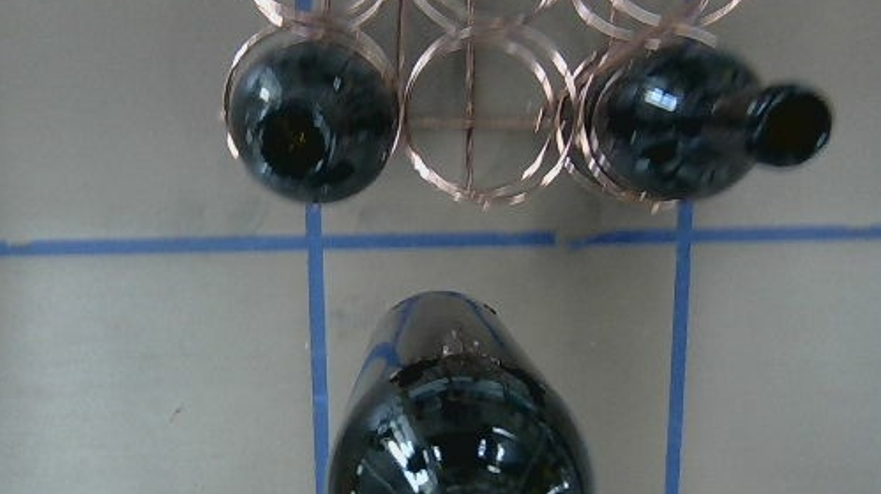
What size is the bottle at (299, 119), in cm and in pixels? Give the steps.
True span ≈ 7.1 cm
Edges: (228, 119), (398, 119)
Span in pixels = 398 - 228 = 170 px
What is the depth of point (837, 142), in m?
0.52
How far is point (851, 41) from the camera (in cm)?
50.5
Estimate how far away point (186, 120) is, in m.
0.49
